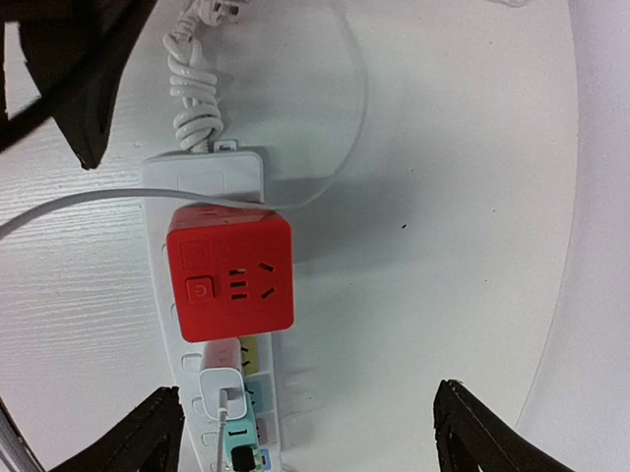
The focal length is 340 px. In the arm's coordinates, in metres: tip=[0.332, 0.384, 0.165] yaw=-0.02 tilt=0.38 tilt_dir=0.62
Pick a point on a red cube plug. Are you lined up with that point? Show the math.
Red cube plug: at (231, 270)
Going straight down, the gripper lands at: (256, 305)
Offset right in the image ≈ -0.011 m
Offset up in the image ≈ 0.020 m
Image right, in the arm's axes = (cos(yaw), sin(yaw)) = (cos(-0.02), sin(-0.02)) = (1.000, -0.020)
Image up, in the arm's axes = (-sin(yaw), cos(yaw)) = (0.020, 1.000)
Move = offset right * image right + offset up * image up = -0.011 * (1.000, -0.020) + 0.020 * (0.020, 1.000) = (-0.011, 0.020) m
Goal = tip + move = (0.332, 0.384) + (-0.011, 0.020) = (0.321, 0.404) m
Length of the move = sqrt((-0.011)^2 + 0.020^2) = 0.023 m
Lined up (within 0.02 m)? 0.023 >= 0.02, so no
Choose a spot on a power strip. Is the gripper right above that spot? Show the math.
Power strip: at (202, 176)
Going straight down, the gripper lands at: (256, 305)
Offset right in the image ≈ -0.021 m
Offset up in the image ≈ 0.063 m
Image right, in the arm's axes = (cos(yaw), sin(yaw)) = (cos(-0.02), sin(-0.02)) = (1.000, -0.020)
Image up, in the arm's axes = (-sin(yaw), cos(yaw)) = (0.020, 1.000)
Move = offset right * image right + offset up * image up = -0.021 * (1.000, -0.020) + 0.063 * (0.020, 1.000) = (-0.020, 0.063) m
Goal = tip + move = (0.332, 0.384) + (-0.020, 0.063) = (0.312, 0.447) m
Length of the move = sqrt((-0.020)^2 + 0.063^2) = 0.066 m
Lined up (within 0.02 m)? 0.066 >= 0.02, so no
